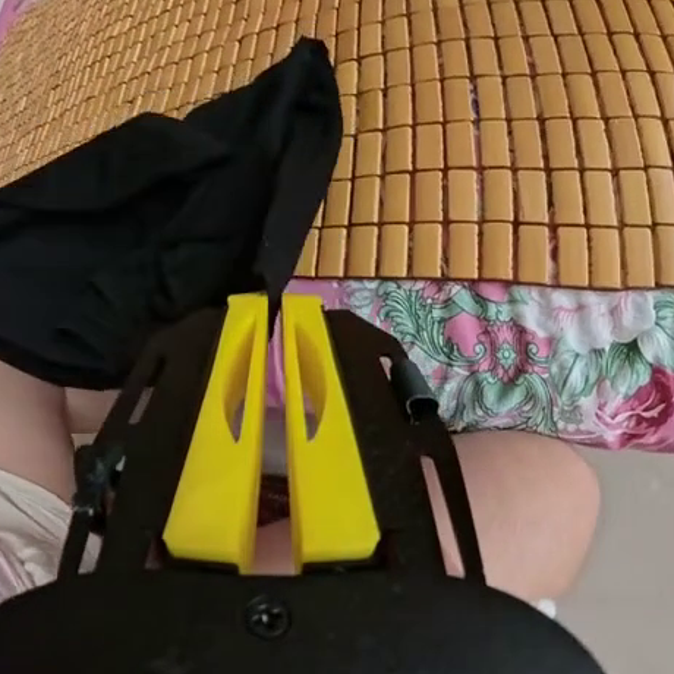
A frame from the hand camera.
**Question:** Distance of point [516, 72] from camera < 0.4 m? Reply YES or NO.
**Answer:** YES

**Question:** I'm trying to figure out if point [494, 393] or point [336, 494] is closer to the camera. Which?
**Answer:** Point [494, 393] and point [336, 494] differ in depth, and the closer of them is point [336, 494].

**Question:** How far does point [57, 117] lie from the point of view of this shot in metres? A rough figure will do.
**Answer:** Point [57, 117] sits 0.55 m from the camera.

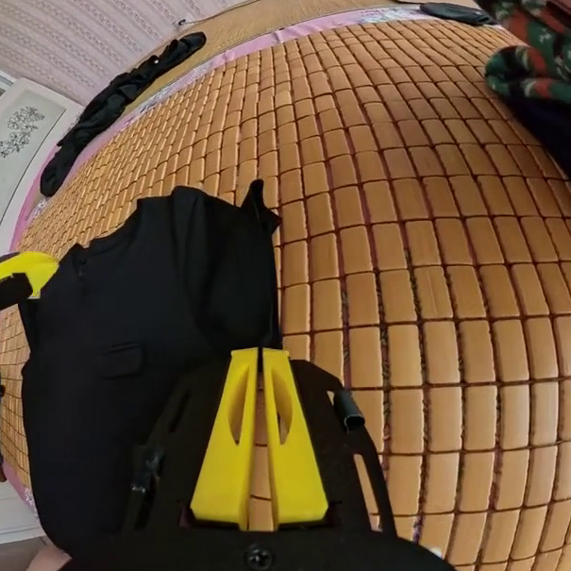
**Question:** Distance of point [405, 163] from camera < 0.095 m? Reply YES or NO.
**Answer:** NO

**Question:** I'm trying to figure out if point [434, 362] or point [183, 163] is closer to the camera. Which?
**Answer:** Point [434, 362] and point [183, 163] differ in depth, and the closer of them is point [434, 362].

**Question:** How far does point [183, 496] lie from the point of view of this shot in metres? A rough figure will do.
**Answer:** Point [183, 496] sits 0.05 m from the camera.

